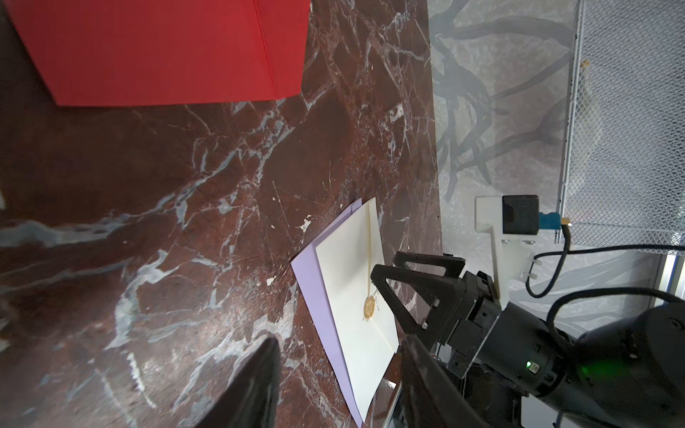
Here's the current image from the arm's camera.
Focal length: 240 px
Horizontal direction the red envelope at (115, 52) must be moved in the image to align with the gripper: right.
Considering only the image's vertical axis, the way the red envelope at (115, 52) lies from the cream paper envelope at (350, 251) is up.
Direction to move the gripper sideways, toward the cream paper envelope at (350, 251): right.
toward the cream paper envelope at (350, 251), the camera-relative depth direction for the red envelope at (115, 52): farther
